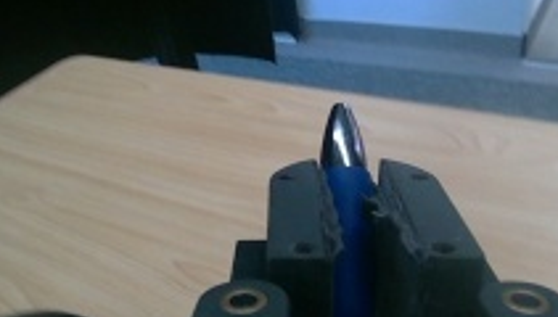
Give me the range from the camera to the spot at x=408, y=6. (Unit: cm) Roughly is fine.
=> 183 centimeters
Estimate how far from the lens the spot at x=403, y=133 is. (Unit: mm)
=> 422 millimeters
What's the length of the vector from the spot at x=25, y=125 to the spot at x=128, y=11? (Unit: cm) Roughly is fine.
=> 110 centimeters
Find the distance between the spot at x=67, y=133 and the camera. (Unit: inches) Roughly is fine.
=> 20 inches
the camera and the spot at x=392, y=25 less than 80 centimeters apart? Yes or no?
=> No
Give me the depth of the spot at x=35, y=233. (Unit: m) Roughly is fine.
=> 0.40 meters
